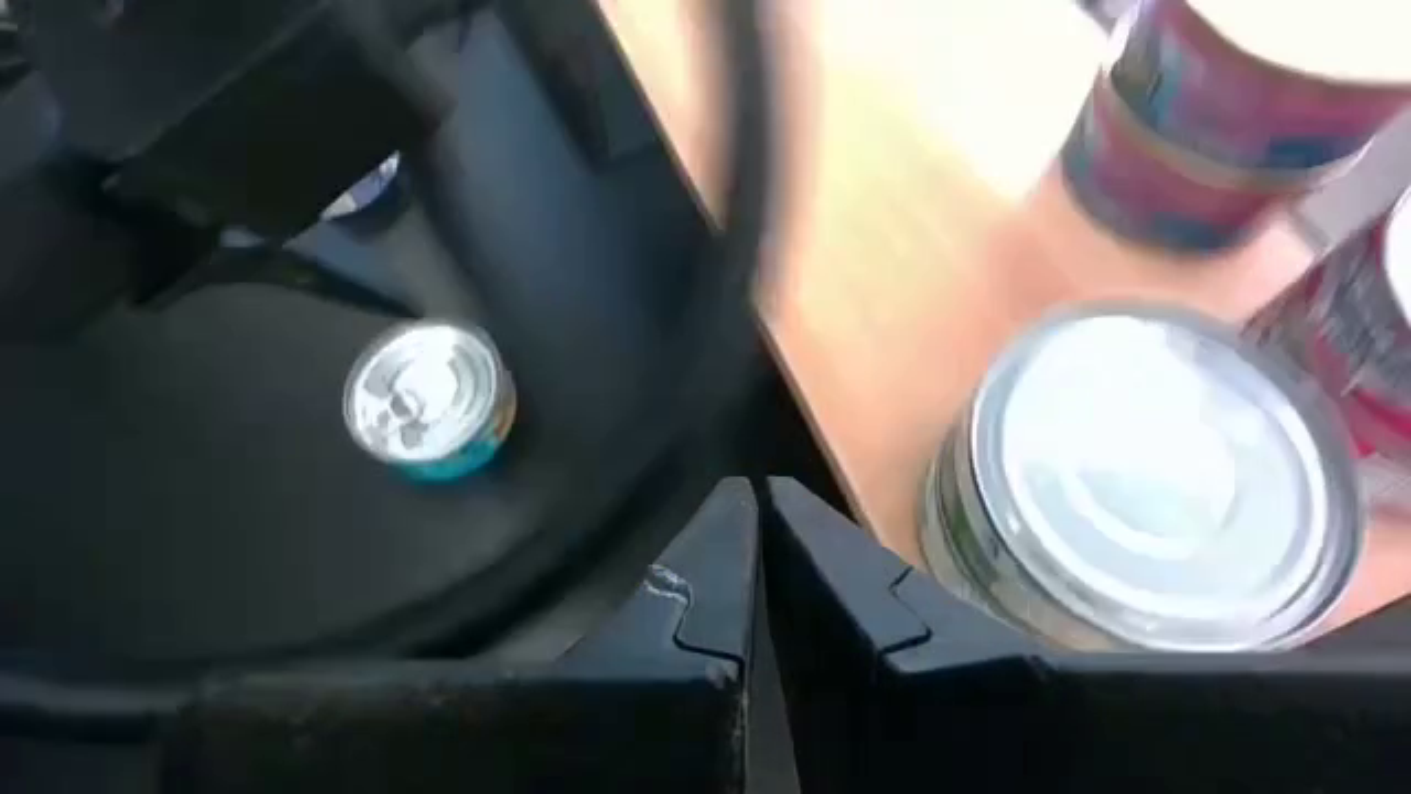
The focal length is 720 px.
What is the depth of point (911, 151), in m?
0.286
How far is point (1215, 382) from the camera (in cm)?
17.2
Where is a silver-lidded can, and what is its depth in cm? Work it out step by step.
Location: (428, 393)
Opposite edges: (345, 401), (514, 401)
Size in pixels = 514 − 345 = 169 px
Physical size ≈ 9.0 cm
Distance from the camera = focal length × physical size ÷ size in pixels = 720 × 9.0 ÷ 169 = 38.3 cm
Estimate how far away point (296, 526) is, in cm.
38.6
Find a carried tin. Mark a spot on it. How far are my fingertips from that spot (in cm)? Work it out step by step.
Where the fingertips would meet: at (775, 519), depth ≈ 10.9 cm
Carried tin: at (1242, 109), depth ≈ 20.1 cm
Forward = object depth − fingertip depth = 20.1 − 10.9 = 9.2 cm
Right of the fingertips ≈ 14.2 cm
Down from the fingertips ≈ -10.0 cm
Distance = √(forward² + right² + down²) = √(9.2² + 14.2² + (-10.0)²) = 19.7 cm
